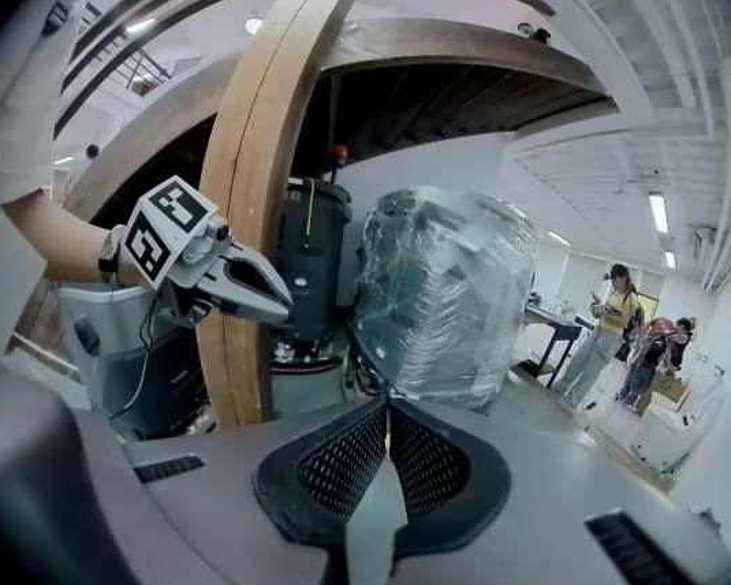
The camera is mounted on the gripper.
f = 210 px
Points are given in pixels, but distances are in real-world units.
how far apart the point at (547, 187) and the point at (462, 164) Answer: ~96.2 inches
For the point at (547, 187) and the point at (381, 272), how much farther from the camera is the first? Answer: 71.8 inches behind.
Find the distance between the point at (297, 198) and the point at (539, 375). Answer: About 93.5 inches apart.
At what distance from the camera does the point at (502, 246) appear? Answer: The point at (502, 246) sits about 23.9 inches away.
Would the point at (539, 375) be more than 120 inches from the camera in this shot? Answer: no
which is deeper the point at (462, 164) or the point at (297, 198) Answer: the point at (462, 164)
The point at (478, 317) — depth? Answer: Depth: 26.5 inches.
